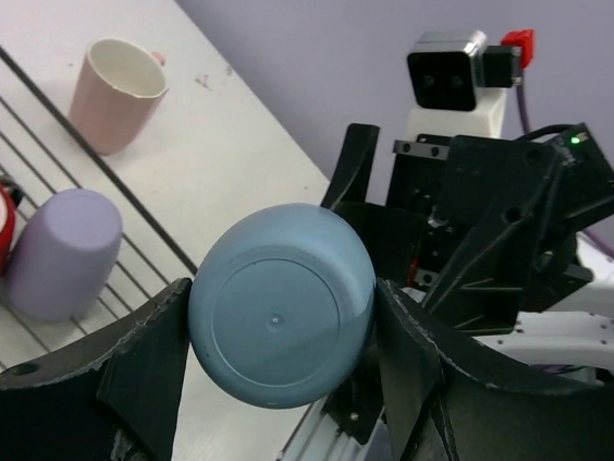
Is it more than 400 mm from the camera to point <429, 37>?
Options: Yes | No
No
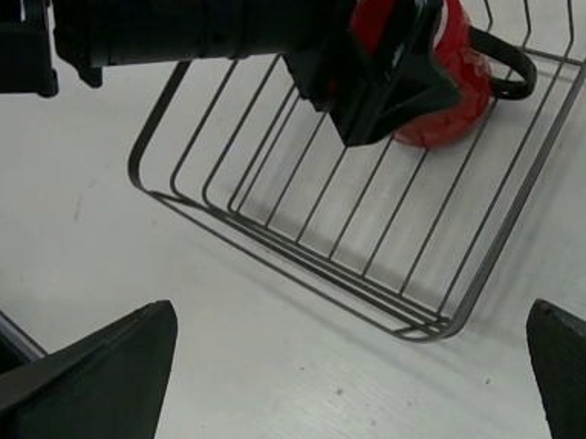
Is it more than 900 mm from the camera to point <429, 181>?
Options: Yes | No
No
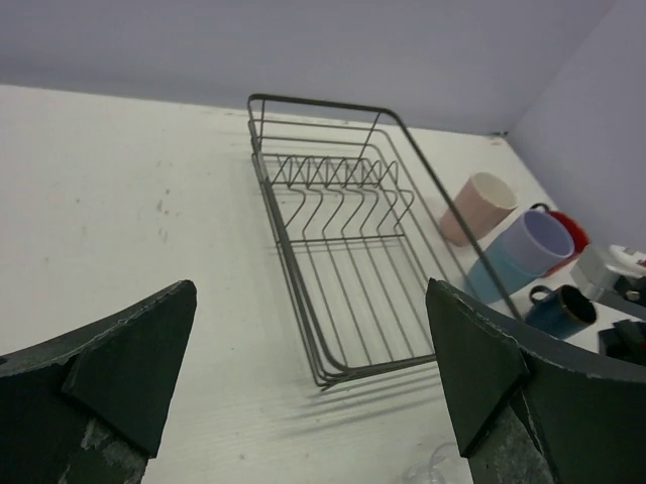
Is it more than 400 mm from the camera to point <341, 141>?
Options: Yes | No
Yes
